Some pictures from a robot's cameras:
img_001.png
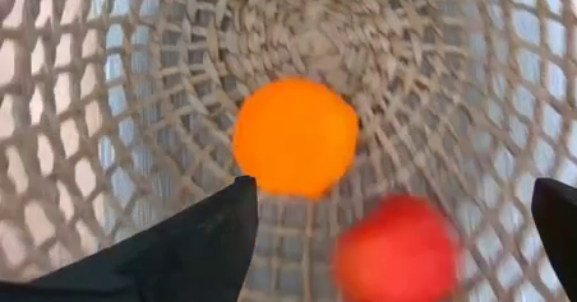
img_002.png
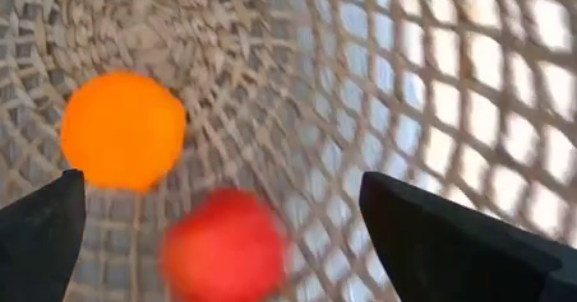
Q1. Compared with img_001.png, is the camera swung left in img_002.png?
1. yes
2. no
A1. 2

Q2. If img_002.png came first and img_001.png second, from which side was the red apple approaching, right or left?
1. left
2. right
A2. 1

